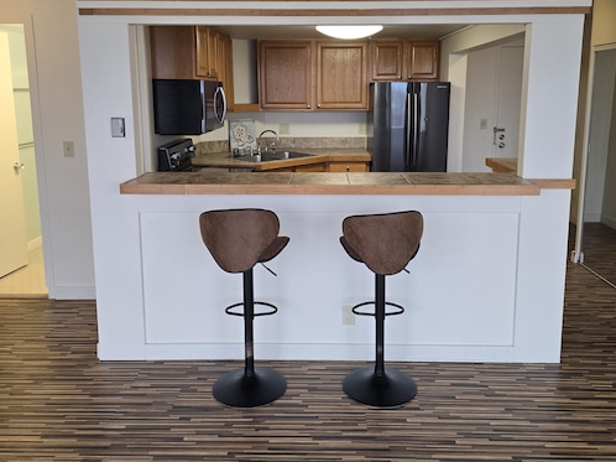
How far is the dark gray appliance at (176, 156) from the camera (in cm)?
350.0
